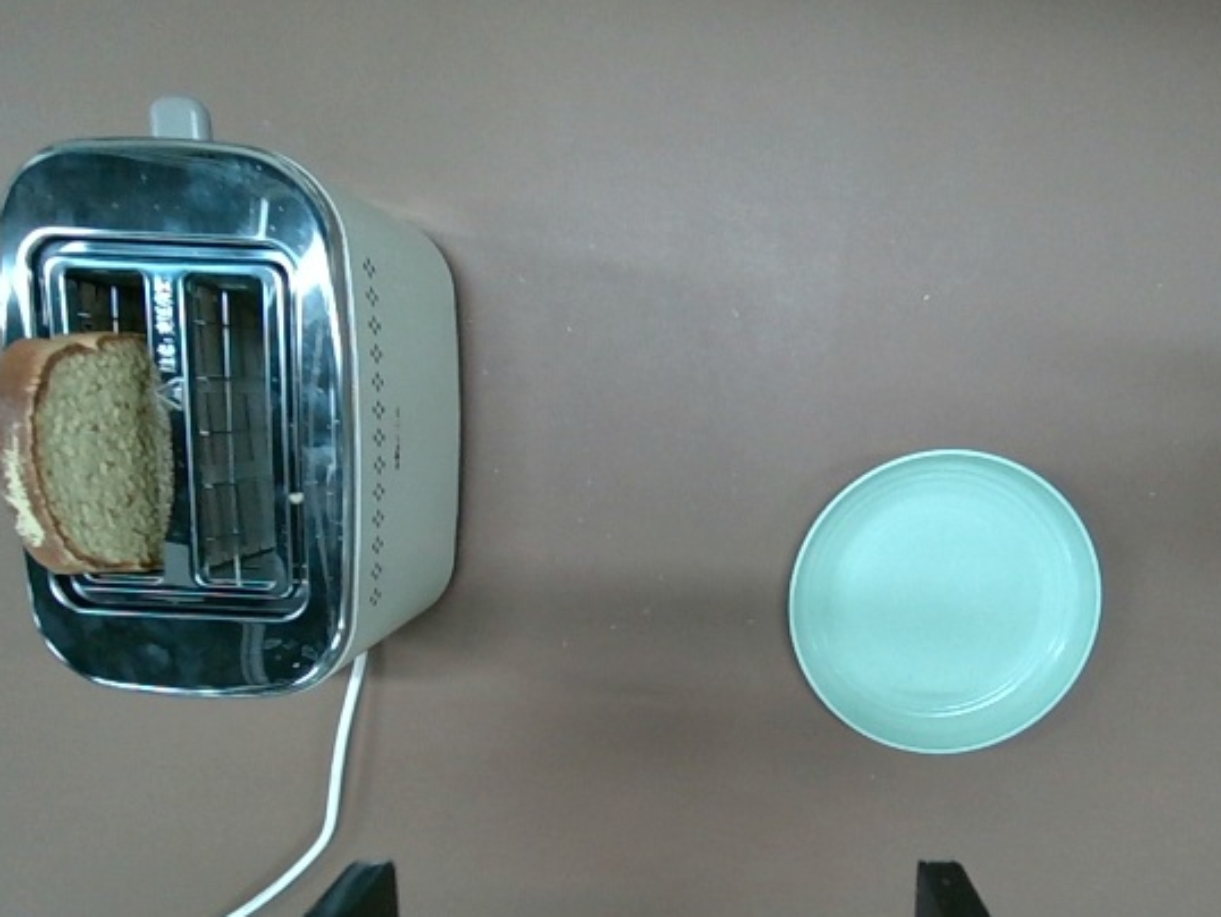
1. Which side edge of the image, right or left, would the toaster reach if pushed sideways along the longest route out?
right
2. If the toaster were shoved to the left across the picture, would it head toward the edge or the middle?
the edge
